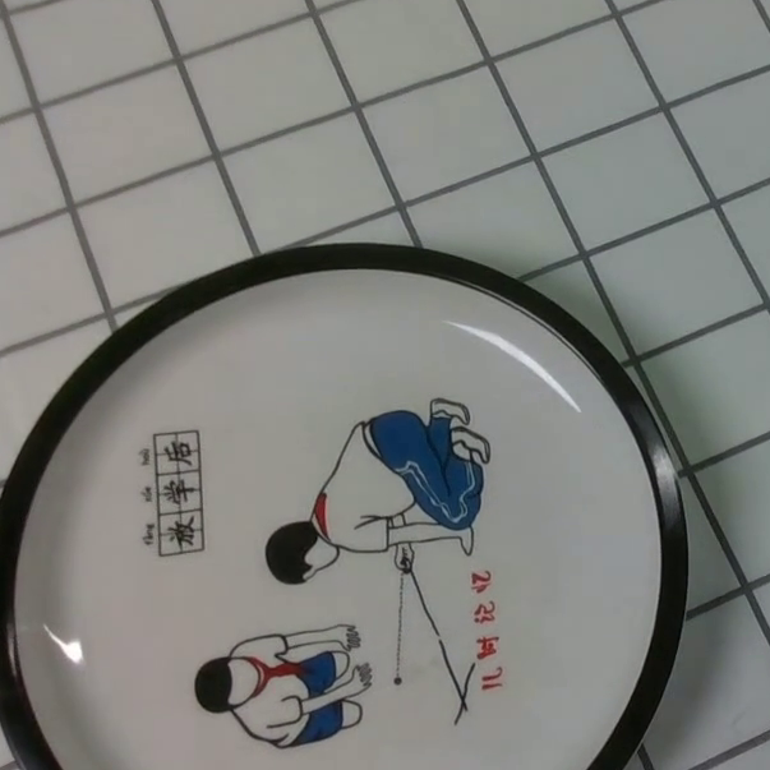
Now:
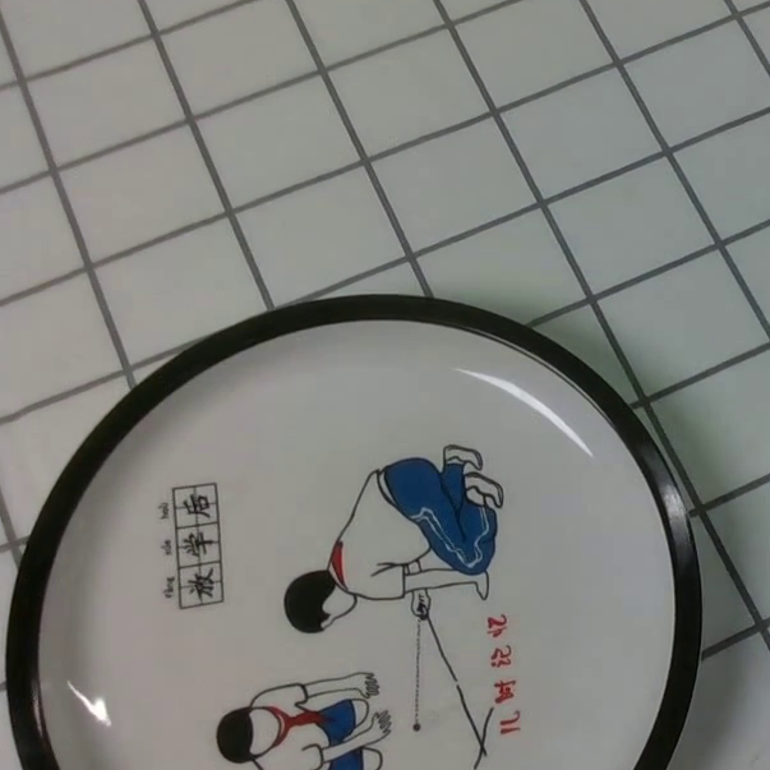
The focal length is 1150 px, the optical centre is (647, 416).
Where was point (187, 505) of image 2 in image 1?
[168, 451]
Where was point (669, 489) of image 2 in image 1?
[658, 449]
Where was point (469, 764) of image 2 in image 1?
[449, 718]
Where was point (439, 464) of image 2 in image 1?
[426, 417]
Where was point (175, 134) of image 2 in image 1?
[162, 74]
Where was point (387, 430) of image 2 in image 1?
[373, 382]
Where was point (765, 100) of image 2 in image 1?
[765, 57]
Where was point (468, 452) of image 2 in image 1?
[455, 406]
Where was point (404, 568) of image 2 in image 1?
[388, 522]
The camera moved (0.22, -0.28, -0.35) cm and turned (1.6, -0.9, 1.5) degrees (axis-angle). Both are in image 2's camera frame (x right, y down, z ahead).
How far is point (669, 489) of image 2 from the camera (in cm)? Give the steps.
Match in image 1: (658, 449)
Lens distortion: small
With the camera's turn undone = (658, 449) rotated by (-1.6, 0.9, -1.5) degrees = (677, 481)
Parallax in x = 677 - 669 = 8 px, too small to triangulate
Depth ≈ 33.3 cm
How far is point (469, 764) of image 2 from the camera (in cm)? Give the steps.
Match in image 1: (449, 718)
Lens distortion: small
With the camera's turn undone = (449, 718) rotated by (-1.6, 0.9, -1.5) degrees = (475, 757)
Parallax in y = 757 - 764 = -7 px, too small to triangulate
Depth ≈ 32.1 cm
